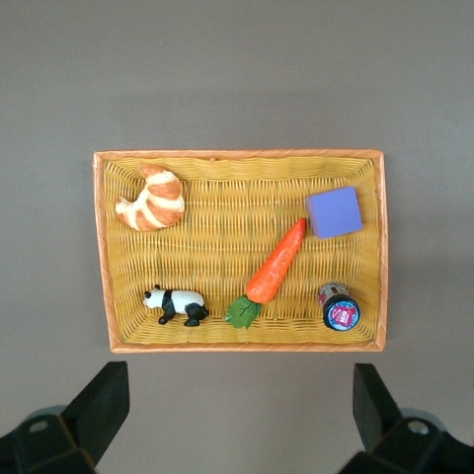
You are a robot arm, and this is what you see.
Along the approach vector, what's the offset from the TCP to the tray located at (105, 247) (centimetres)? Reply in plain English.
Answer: The forward distance from the fingertips along the approach axis to the tray located at (105, 247) is 37.5 centimeters.
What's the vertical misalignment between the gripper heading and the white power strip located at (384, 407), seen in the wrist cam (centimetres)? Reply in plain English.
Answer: This photo doesn't show any white power strip.
